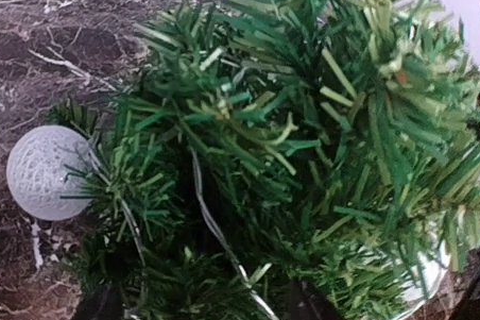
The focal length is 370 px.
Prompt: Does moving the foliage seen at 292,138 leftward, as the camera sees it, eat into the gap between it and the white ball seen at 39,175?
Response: yes

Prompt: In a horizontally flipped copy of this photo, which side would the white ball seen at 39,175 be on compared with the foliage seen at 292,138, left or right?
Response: right

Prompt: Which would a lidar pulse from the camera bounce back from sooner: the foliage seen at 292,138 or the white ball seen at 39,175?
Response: the foliage

